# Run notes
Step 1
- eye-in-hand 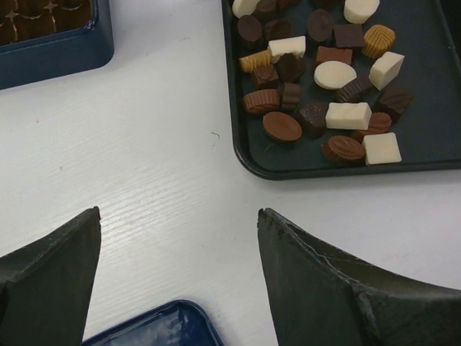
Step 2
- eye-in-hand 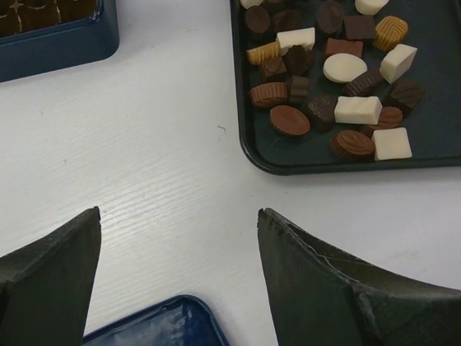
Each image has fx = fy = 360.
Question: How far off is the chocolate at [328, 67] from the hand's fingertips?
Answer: 257 mm.

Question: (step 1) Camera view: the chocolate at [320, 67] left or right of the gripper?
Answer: Right.

